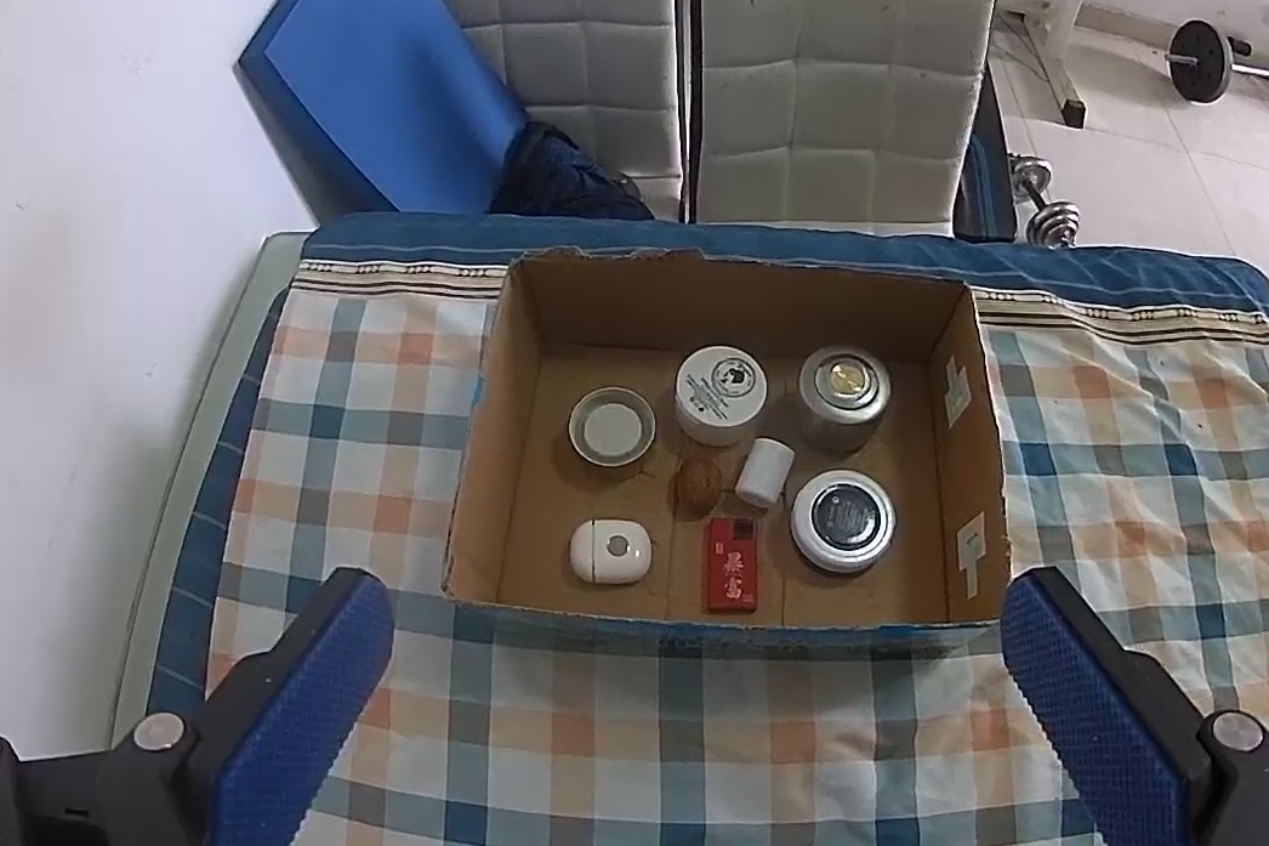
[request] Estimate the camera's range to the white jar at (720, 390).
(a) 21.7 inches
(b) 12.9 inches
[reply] a
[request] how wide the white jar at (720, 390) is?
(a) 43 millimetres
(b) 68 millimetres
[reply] b
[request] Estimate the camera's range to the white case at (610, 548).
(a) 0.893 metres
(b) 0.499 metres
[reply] b
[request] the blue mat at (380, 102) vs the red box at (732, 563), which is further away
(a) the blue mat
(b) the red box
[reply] a
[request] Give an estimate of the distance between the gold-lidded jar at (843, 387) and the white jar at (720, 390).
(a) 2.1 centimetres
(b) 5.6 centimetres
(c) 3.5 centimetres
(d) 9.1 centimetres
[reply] d
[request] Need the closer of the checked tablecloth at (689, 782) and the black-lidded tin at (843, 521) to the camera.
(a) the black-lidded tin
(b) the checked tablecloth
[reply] b
